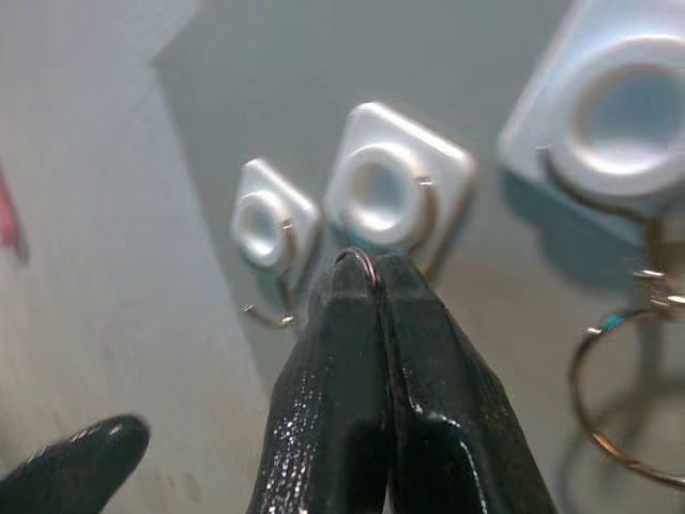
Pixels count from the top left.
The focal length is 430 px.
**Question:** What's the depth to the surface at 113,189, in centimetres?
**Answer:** 29 cm

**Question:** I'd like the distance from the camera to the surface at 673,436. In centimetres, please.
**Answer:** 9 cm

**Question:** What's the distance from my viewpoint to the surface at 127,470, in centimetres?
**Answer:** 13 cm

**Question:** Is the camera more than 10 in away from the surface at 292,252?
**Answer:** No

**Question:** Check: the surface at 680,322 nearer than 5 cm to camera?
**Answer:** No

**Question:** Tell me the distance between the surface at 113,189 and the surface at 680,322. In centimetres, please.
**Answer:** 30 cm

